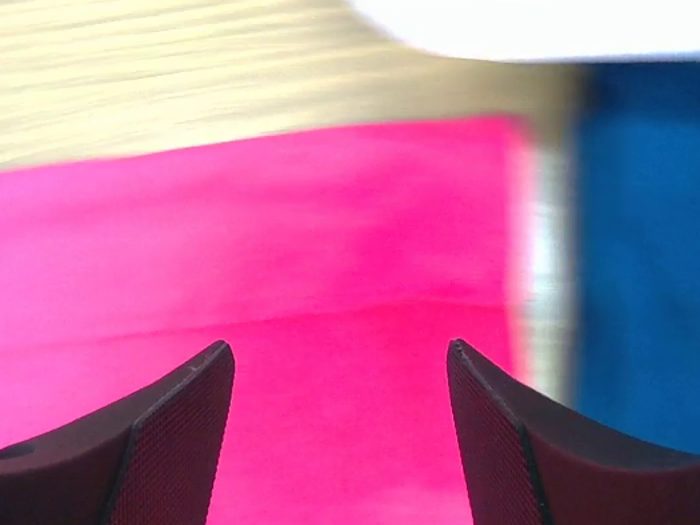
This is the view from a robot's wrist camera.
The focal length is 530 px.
**Question:** Less than 9 cm between the lens and the point at (611, 180)? Answer yes or no.
**Answer:** No

**Question:** Less than 17 cm between the lens and the point at (486, 301)? Answer yes or no.
**Answer:** No

**Question:** Less than 11 cm between the lens and the point at (56, 316)? Answer yes or no.
**Answer:** No

